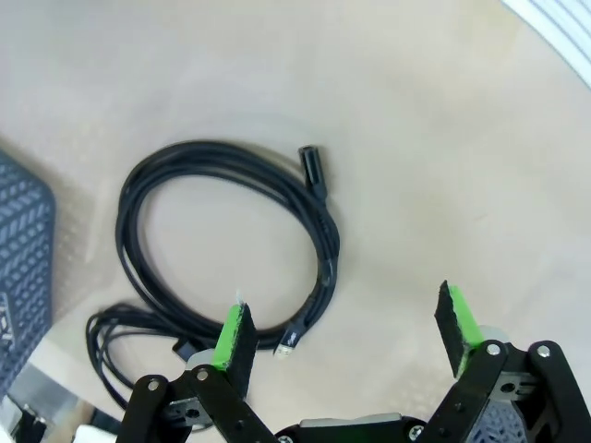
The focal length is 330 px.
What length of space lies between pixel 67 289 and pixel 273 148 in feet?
0.83

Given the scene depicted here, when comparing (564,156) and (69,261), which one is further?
(69,261)

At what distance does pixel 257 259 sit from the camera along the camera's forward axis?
23.9cm

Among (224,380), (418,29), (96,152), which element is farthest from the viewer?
(96,152)

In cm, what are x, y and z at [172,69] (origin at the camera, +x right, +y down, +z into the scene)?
(-8.1, -10.2, 19.1)

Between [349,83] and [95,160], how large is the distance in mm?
191

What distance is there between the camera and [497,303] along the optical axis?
23.5 centimetres

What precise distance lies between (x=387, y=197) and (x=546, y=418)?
16.4 cm

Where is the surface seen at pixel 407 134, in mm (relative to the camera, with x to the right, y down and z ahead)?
(68, -57, 194)

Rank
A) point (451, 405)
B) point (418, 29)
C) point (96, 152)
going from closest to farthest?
1. point (451, 405)
2. point (418, 29)
3. point (96, 152)

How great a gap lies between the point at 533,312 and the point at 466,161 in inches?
6.17

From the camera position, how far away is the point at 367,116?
0.630ft

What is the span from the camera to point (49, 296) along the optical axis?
0.28 meters

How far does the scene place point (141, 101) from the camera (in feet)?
0.66

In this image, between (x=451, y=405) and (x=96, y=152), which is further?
(x=96, y=152)

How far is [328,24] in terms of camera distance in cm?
17.2

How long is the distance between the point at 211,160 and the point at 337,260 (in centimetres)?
10.4

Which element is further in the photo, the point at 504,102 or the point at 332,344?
the point at 332,344

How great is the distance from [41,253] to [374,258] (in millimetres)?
286

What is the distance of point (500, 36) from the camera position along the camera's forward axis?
0.16 meters

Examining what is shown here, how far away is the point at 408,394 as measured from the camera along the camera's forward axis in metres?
0.28

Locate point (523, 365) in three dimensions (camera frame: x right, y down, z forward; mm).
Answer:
(72, 44, 83)

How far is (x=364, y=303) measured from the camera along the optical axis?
24.5 centimetres
